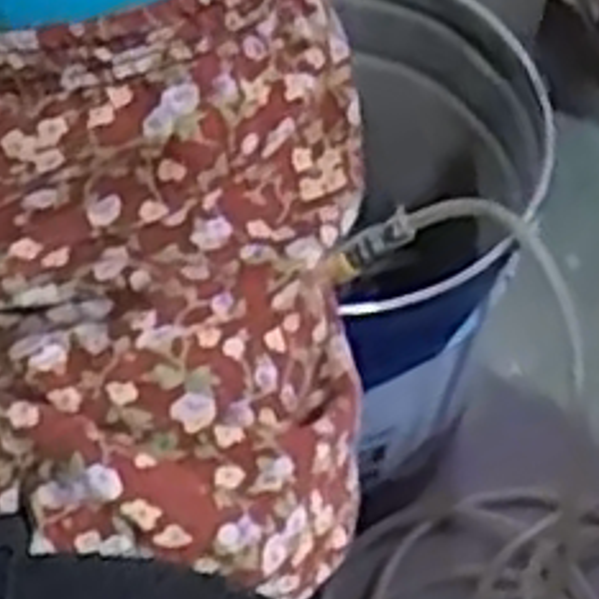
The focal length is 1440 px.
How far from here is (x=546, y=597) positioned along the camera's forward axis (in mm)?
1045

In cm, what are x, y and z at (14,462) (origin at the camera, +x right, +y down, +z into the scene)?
(-5.2, 2.9, 26.4)

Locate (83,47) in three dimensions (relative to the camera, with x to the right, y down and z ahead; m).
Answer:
(-0.039, -0.045, 0.257)

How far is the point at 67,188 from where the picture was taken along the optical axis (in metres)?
0.28

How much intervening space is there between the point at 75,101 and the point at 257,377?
64 millimetres

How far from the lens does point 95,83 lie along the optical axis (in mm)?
261

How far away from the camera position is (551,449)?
3.769ft

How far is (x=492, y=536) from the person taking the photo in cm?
114.0

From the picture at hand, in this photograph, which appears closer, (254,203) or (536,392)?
(254,203)

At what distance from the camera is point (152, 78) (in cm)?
26.2

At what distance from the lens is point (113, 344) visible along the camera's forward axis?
0.26 meters

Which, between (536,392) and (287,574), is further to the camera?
(536,392)

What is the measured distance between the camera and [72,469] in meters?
0.25

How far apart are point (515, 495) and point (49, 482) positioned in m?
0.92

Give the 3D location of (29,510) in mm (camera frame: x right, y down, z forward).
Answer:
(-48, 38, 259)

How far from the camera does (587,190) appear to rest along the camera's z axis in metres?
1.30

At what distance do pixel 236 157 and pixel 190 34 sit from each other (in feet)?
0.08

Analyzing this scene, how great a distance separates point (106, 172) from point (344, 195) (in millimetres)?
50

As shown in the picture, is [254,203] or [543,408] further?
[543,408]

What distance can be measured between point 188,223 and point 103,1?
48 mm
